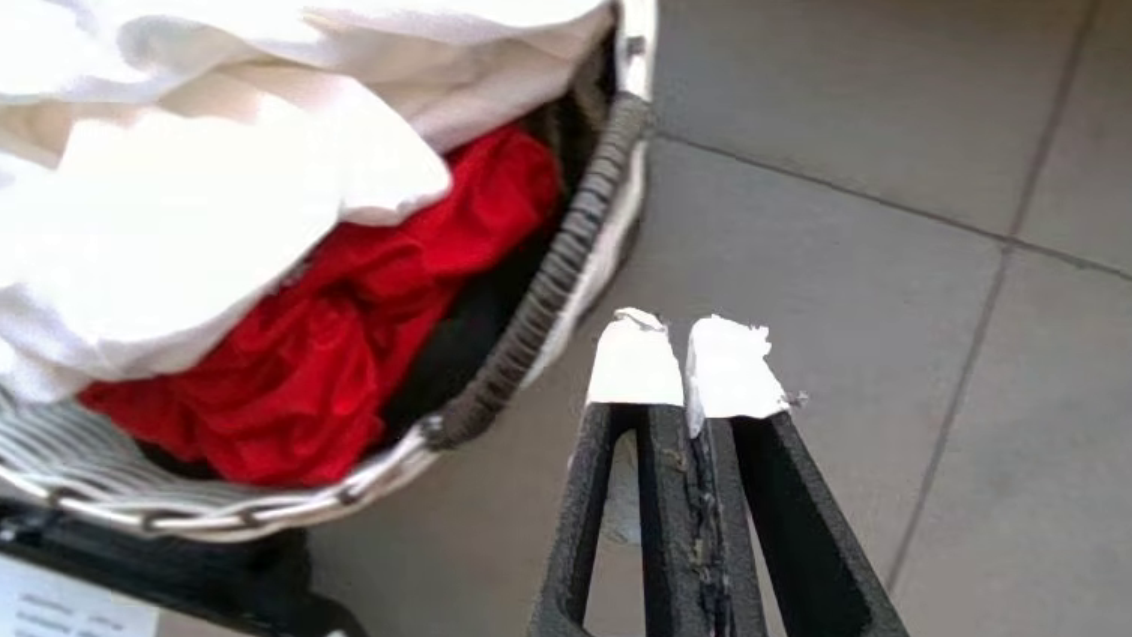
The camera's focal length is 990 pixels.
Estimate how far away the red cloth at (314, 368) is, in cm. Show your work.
Physical span ≈ 17.8 cm
Endpoints: (177, 457), (541, 223)
Span in the image = √((541 − 177)² + (457 − 223)²) = 433 px
Distance = focal length × physical span ÷ span in the image = 990 × 17.8 ÷ 433 = 40.7 cm
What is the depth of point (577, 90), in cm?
40.7
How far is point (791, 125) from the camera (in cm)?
69.6
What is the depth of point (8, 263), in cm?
31.6
